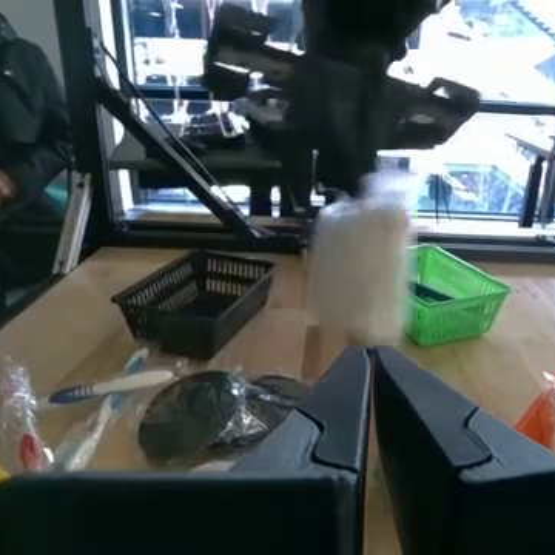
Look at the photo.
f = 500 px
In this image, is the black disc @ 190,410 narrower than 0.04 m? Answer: no
